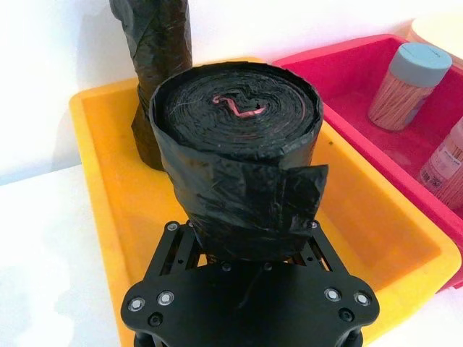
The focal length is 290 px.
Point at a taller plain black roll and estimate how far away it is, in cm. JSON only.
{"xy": [236, 126], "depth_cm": 9.7}
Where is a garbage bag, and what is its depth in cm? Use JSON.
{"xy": [155, 24], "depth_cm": 17.8}
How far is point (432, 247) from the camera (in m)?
0.160
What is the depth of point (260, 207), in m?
0.092
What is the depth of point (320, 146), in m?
0.223
